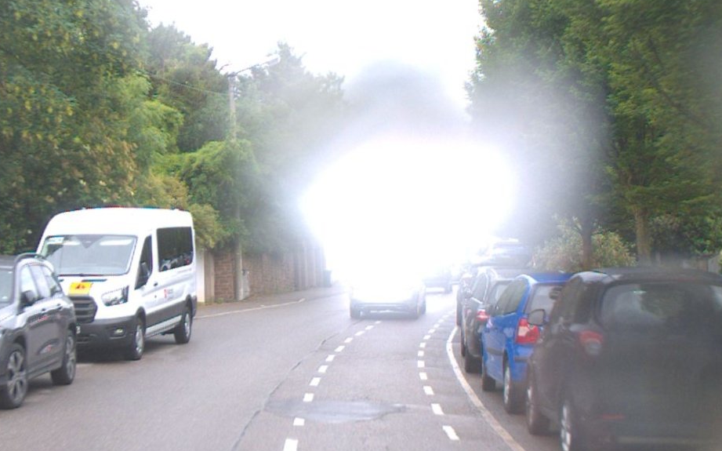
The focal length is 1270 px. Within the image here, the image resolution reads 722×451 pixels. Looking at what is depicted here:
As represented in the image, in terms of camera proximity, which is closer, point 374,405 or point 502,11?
point 374,405

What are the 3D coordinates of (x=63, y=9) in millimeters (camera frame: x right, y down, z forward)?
(-5767, -3984, 24249)

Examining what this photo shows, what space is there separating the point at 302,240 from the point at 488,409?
4858cm

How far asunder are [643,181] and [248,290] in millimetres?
30260

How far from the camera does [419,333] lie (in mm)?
26828

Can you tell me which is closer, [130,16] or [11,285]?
[11,285]

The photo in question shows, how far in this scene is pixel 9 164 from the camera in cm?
2657

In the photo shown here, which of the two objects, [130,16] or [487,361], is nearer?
[487,361]

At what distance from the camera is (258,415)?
13184 mm

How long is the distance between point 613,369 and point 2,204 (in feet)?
69.0

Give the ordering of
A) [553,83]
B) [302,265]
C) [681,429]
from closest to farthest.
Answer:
[681,429]
[553,83]
[302,265]

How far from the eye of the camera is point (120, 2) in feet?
92.3

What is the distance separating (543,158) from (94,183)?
36.2 feet

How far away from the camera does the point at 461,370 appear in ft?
61.9

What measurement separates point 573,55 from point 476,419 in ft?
26.3

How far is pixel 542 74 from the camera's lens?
65.6 feet

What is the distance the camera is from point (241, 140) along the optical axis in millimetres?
49023

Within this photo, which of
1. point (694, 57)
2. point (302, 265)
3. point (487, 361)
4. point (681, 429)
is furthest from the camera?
point (302, 265)

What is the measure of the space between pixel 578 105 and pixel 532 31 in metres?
1.61

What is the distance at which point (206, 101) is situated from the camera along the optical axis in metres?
56.8

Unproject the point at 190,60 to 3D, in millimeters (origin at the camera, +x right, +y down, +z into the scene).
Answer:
(-7232, -6674, 53555)

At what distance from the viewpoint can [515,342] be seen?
45.9ft

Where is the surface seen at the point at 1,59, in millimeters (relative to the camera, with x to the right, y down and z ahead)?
(-7922, -3501, 27553)
